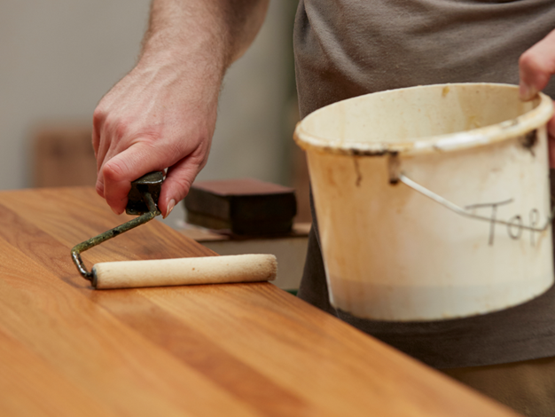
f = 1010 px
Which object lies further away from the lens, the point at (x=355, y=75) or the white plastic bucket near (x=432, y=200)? point at (x=355, y=75)
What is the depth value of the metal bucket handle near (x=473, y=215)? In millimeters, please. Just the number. 784
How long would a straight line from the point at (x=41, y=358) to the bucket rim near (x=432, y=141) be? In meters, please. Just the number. 0.347
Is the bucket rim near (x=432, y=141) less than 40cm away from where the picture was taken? no
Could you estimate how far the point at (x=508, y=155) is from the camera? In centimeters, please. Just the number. 78.5
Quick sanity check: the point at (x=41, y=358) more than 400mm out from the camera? yes
